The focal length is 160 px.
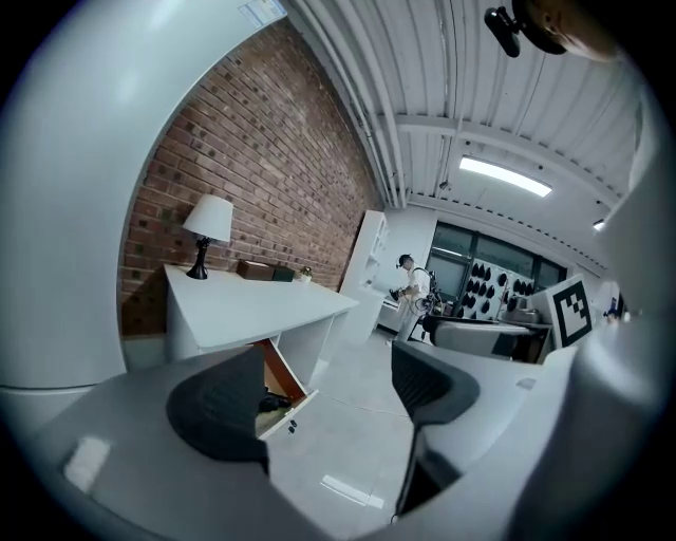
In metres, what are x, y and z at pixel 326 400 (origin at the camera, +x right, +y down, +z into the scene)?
(-0.069, 1.006, 1.012)

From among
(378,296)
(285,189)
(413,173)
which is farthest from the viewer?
(413,173)

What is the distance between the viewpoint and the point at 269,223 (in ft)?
3.37

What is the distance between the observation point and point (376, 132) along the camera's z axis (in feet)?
4.71

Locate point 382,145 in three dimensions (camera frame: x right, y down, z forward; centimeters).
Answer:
(56.4, -149.4, 159.4)

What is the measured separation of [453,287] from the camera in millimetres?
3015

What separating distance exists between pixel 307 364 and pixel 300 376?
14.7 cm

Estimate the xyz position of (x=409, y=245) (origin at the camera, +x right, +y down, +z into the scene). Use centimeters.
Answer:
(152.7, -49.3, 312.9)

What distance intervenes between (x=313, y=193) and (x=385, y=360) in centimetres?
218.2

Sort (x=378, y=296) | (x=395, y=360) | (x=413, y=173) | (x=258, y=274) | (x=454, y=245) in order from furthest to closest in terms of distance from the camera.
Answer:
(x=454, y=245) > (x=413, y=173) > (x=378, y=296) > (x=258, y=274) > (x=395, y=360)

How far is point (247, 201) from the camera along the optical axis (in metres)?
0.83

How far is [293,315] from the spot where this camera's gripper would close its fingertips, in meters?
0.59

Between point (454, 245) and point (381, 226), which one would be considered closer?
point (381, 226)

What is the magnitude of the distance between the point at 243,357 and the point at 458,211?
3959 mm

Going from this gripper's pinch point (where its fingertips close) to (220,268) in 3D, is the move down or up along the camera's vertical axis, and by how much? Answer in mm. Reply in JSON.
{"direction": "up", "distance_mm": 55}

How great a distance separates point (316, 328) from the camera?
110.9cm

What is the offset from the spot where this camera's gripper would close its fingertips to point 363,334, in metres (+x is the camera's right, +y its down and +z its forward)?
(0.399, 0.898, 2.097)

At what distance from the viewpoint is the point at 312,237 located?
1.50 m

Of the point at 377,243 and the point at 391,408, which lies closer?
the point at 391,408

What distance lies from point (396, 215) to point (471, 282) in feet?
7.40

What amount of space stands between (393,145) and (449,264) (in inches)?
108.76

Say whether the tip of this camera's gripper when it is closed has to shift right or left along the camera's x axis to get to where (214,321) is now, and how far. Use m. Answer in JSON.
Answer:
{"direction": "left", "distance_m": 0.346}

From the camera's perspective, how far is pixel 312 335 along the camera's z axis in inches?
43.95

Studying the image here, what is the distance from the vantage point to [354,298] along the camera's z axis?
7.540 ft

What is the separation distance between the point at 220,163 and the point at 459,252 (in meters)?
4.16

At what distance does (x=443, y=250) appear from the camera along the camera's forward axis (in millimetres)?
3172

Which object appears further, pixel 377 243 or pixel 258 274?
pixel 377 243
